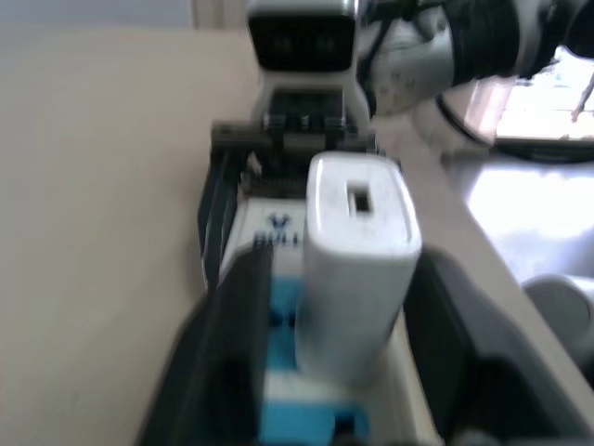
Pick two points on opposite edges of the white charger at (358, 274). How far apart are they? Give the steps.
Physical size: about 6.4 cm
Opposite edges: (350, 381), (369, 154)
Size in pixels = sqrt((369 - 350)^2 + (381 - 154)^2) = 228 px
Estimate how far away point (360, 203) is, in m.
0.095
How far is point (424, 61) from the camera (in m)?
0.224
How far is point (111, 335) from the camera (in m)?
0.143
